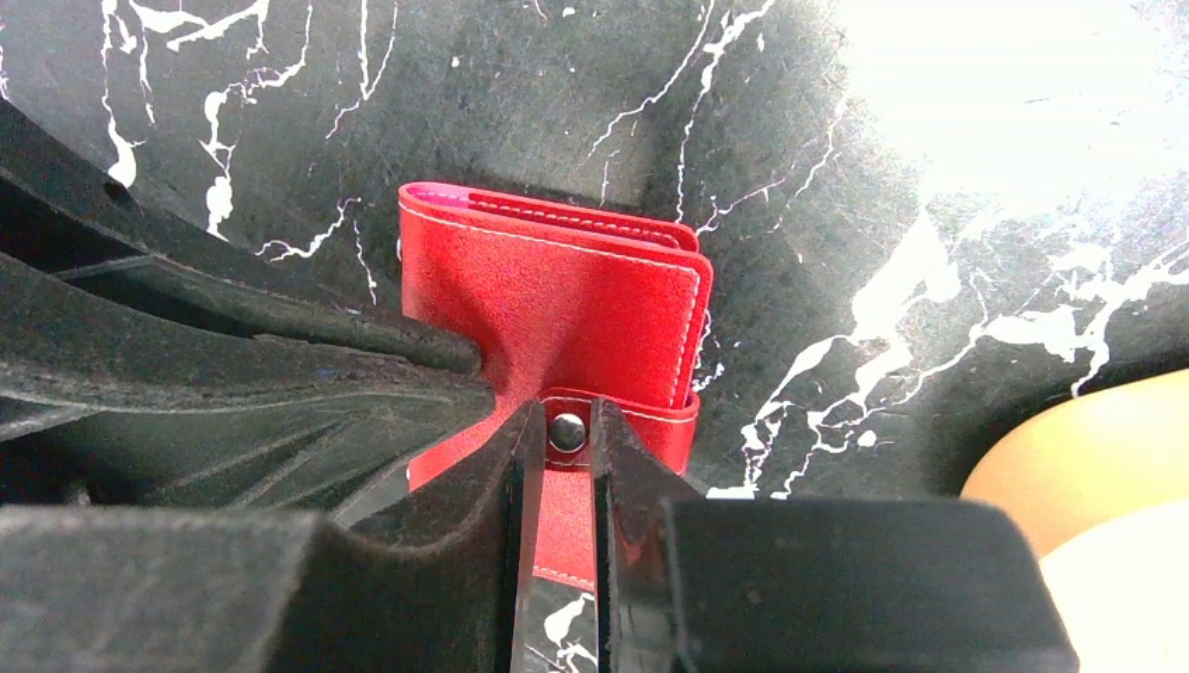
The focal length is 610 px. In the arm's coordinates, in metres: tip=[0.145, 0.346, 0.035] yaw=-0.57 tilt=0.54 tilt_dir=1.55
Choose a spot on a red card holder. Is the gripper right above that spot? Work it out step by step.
Red card holder: pixel (571, 286)
Going straight down, the gripper lands at: (564, 412)
Error right in the picture ≈ 0.001 m
Error up in the picture ≈ 0.032 m
Picture right, in the arm's axes = (cos(yaw), sin(yaw)) = (cos(-0.57), sin(-0.57)) = (0.842, -0.540)
Picture up, in the arm's axes = (-sin(yaw), cos(yaw)) = (0.540, 0.842)
Move = error right × picture right + error up × picture up = 0.001 × (0.842, -0.540) + 0.032 × (0.540, 0.842) = (0.018, 0.026) m
Goal = tip + move = (0.145, 0.346) + (0.018, 0.026) = (0.163, 0.372) m
Distance to move = √(0.018² + 0.026²) = 0.032 m
Lined up (within 0.02 m)? 0.032 ≥ 0.02, so no
